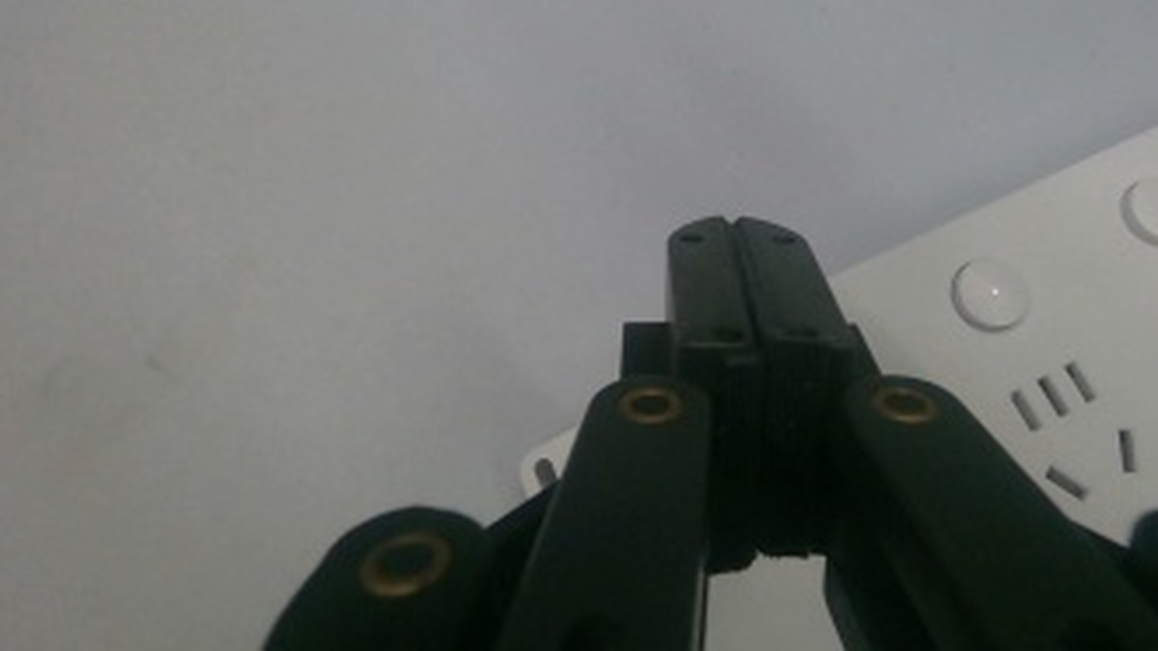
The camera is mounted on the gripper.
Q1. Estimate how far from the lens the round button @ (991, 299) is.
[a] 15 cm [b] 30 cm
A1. [a] 15 cm

